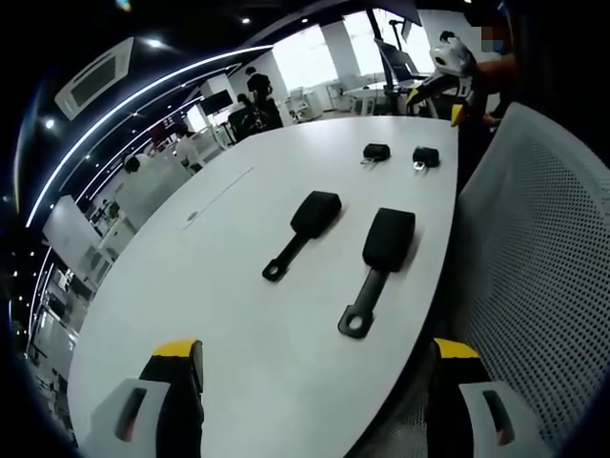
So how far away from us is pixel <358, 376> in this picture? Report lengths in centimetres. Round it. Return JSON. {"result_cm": 16}
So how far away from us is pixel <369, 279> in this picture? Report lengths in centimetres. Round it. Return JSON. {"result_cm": 22}
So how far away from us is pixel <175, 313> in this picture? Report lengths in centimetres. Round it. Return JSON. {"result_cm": 28}
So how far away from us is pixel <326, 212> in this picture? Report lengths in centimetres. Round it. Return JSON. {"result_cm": 29}
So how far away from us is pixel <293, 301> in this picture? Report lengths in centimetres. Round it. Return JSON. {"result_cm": 23}
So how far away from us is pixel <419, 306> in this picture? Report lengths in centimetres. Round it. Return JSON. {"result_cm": 18}
